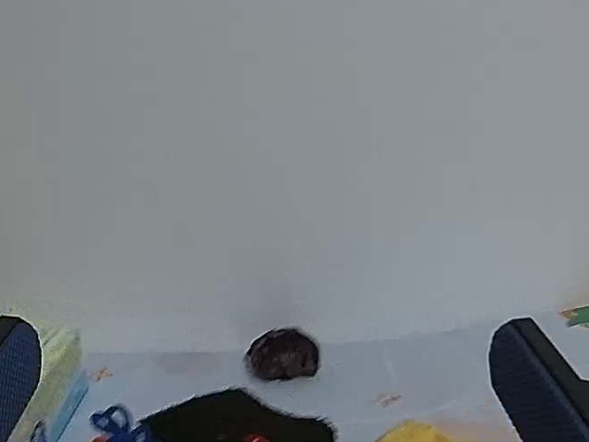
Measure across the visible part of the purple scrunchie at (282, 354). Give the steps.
True span ≈ 6.3 cm
Edges: (243, 359), (319, 350)
Span in pixels = √((319 - 243)² + (359 - 350)²) = 77 px
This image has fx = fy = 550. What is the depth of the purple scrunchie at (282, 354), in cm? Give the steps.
Depth = focal length · true span / span in pixels = 550 · 6.3 / 77 = 45.0 cm
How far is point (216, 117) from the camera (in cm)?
45.0
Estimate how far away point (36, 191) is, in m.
0.46
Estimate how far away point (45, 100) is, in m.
0.44
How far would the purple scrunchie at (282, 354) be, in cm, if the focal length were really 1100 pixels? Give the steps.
Depth = focal length · true span / span in pixels = 1100 · 6.3 / 77 = 90.0 cm
